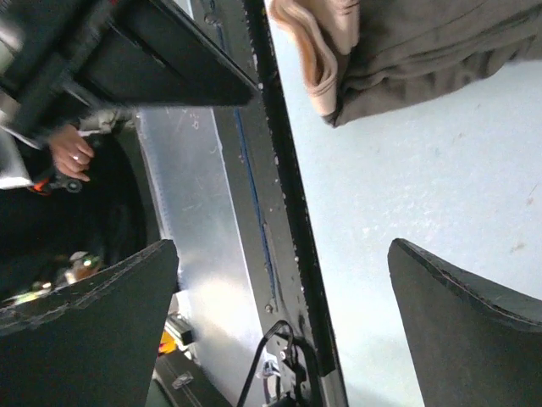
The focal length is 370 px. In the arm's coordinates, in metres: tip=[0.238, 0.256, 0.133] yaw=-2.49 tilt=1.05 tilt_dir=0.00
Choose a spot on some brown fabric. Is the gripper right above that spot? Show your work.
Brown fabric: pixel (437, 44)
Going straight down, the gripper lands at: (451, 195)
Error right in the picture ≈ -0.008 m
Error up in the picture ≈ 0.083 m
Picture right, in the arm's axes = (cos(yaw), sin(yaw)) = (cos(-2.49), sin(-2.49)) = (-0.795, -0.606)
Picture up, in the arm's axes = (-sin(yaw), cos(yaw)) = (0.606, -0.795)
Move = error right × picture right + error up × picture up = -0.008 × (-0.795, -0.606) + 0.083 × (0.606, -0.795) = (0.057, -0.061) m
Target = tip + move = (0.238, 0.256) + (0.057, -0.061) = (0.295, 0.195) m
Length of the move = √(0.057² + (-0.061)²) = 0.083 m
Lined up (within 0.02 m)? 0.083 ≥ 0.02, so no
